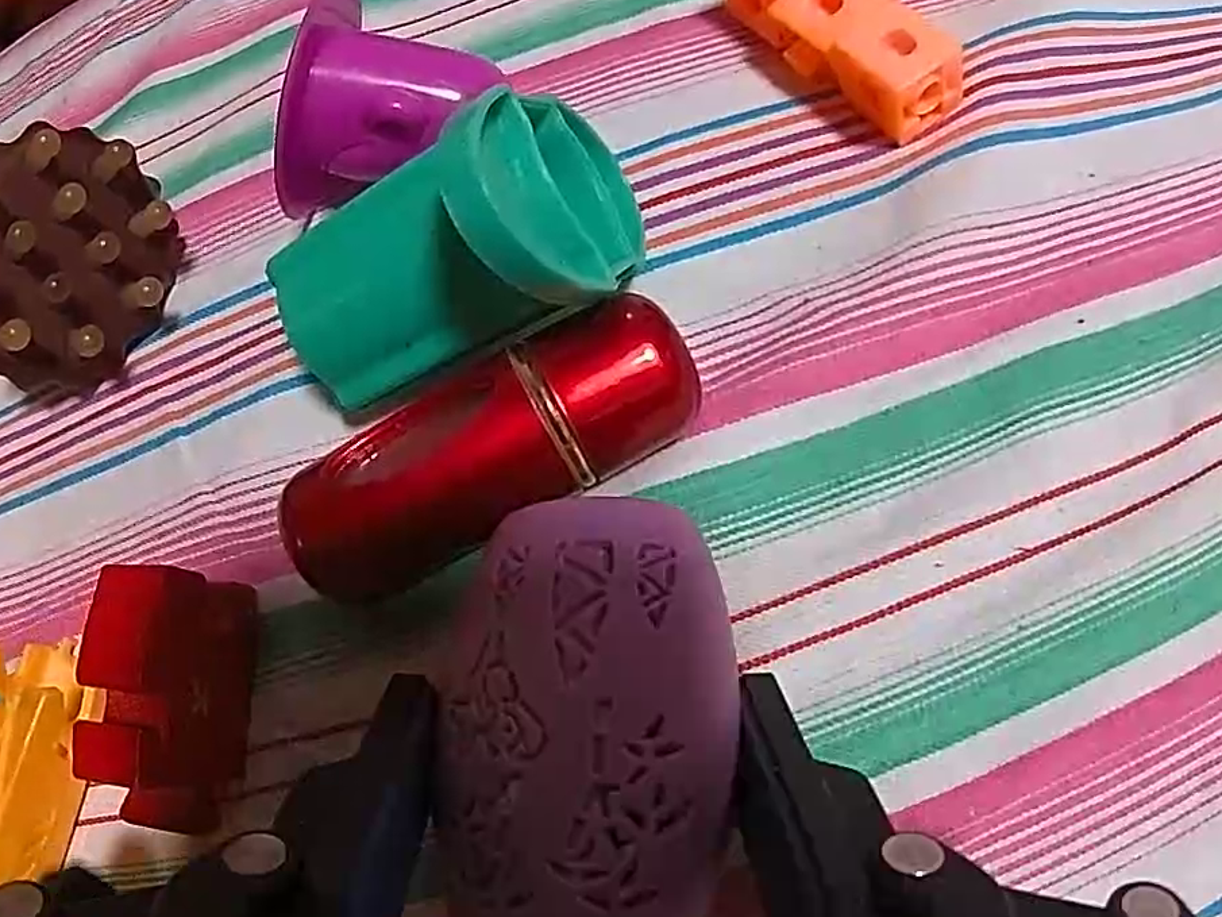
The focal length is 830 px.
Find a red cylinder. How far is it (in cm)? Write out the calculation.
Position in the image: (489, 436)
Edge pixels: (288, 553), (682, 340)
Span in the image = √((682 − 288)² + (553 − 340)²) = 448 px
Actual span ≈ 7.4 cm
Distance = focal length × actual span / span in the image = 830 × 7.4 / 448 = 13.7 cm
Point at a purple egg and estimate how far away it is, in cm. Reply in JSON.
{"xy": [583, 747], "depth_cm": 9.6}
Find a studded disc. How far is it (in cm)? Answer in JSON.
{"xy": [51, 254], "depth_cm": 15.7}
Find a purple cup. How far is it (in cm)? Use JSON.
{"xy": [366, 97], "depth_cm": 15.4}
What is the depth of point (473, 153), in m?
0.105
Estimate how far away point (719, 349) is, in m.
0.151
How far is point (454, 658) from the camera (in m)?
0.112
